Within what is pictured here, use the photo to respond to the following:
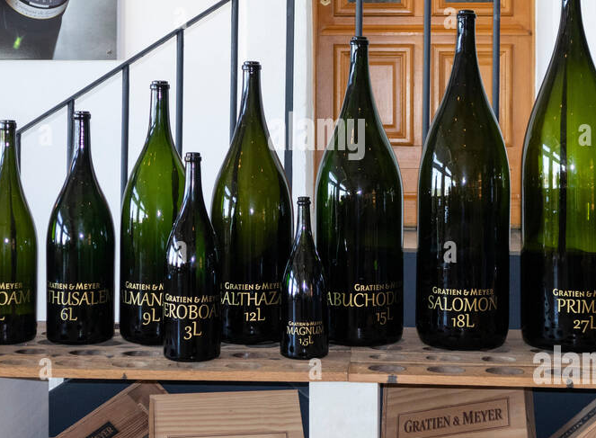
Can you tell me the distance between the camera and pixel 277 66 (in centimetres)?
298

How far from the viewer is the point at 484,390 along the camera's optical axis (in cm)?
124

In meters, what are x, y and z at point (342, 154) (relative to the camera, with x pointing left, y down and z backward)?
(-0.06, -0.09, -1.11)

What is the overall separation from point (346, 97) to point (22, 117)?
2405 millimetres

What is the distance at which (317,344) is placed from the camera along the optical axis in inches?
38.0

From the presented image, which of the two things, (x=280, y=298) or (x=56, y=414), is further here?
(x=56, y=414)

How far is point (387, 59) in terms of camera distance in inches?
126

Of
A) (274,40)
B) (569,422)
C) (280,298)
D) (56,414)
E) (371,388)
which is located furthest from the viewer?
(274,40)

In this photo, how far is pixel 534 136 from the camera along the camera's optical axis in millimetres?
1086

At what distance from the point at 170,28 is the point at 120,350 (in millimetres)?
2294

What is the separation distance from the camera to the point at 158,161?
1212 mm

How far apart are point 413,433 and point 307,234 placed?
0.42 m

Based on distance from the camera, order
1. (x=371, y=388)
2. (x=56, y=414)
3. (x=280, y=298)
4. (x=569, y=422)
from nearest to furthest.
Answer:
(x=371, y=388), (x=280, y=298), (x=569, y=422), (x=56, y=414)

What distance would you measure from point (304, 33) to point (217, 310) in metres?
2.20

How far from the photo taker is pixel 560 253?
997mm

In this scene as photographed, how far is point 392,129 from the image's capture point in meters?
3.22

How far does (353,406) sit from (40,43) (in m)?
2.65

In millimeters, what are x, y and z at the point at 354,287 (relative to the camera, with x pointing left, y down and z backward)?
(-77, 91, -1045)

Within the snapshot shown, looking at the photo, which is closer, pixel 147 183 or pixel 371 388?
pixel 371 388

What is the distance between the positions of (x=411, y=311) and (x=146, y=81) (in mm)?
1584

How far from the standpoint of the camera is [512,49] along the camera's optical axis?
3159 millimetres

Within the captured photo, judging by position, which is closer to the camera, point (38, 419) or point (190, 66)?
point (38, 419)

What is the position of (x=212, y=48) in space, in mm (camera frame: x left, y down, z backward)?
(342, -687, -3088)
